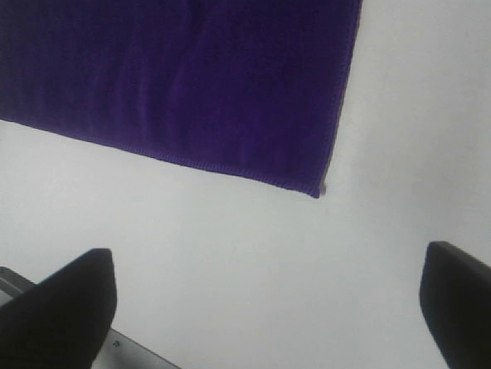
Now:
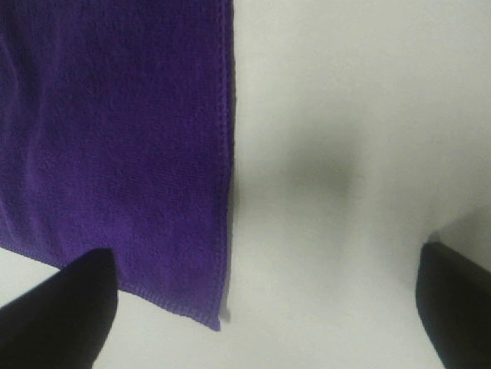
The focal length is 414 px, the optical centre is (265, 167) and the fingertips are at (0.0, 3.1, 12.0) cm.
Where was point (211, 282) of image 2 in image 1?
[316, 162]
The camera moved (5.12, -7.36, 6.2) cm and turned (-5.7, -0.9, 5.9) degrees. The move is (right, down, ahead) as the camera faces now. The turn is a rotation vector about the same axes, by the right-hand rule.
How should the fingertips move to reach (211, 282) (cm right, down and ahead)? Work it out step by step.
In image 1: (316, 162)
Lens distortion: small
Without the rotation = (316, 162) rotated by (5.7, 0.9, -5.9) degrees = (320, 115)
Shift in y = 115 - 282 = -167 px
Pixels from centre = 115 - 167 = -52 px
Depth = (focal length * move down - pixels from centre * move ahead) / shift = (414 * (-7.36) - (-52) * 6.2) / (-167) = (-3047.04 - (-322.4)) / (-167) = -2724.64 / (-167) = 16.3 cm
Right of the camera = (x - centre x) * depth / focal length = (211 - 265) * 16.3 / 414 = -2.1 cm
Down from the camera = (y - centre y) * depth / focal length = (282 - 167) * 16.3 / 414 = 4.5 cm
Offset = (right, down, depth) - fingertips = (-2.1, 4.5, 16.3) - (0.0, 3.1, 12.0) = (-2.1, 1.4, 4.3) cm
If I closed now, would that point be between the fingertips? no
